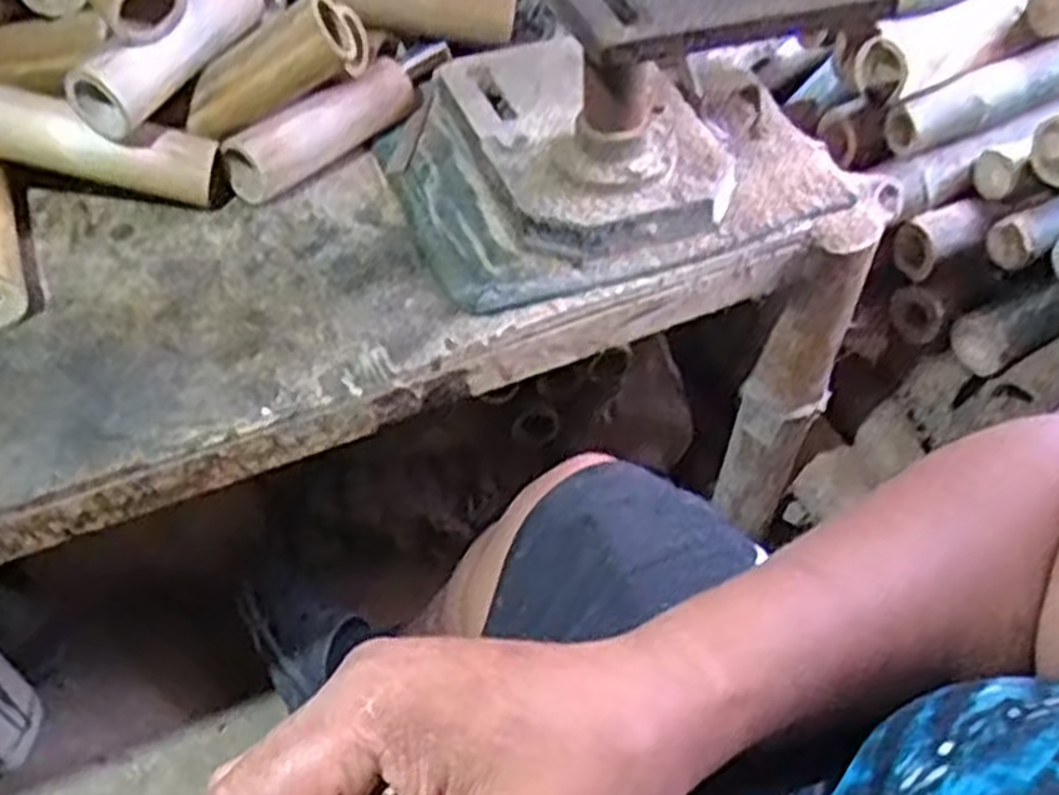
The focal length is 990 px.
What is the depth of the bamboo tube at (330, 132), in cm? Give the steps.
Edge pixels: (229, 181), (412, 84)
Actual size ≈ 17.3 cm
Size in pixels = √((412 - 229)² + (181 - 84)²) = 207 px
Distance from the camera = focal length × actual size / size in pixels = 990 × 17.3 / 207 = 82.7 cm
